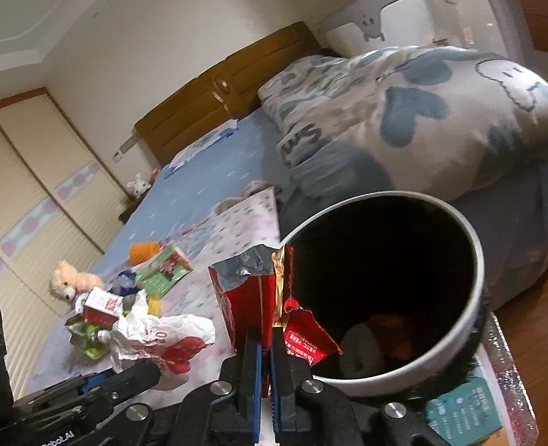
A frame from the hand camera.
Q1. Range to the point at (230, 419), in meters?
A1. 0.061 meters

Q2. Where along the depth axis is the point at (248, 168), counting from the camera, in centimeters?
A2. 98.5 centimeters

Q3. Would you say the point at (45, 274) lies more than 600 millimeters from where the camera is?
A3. yes

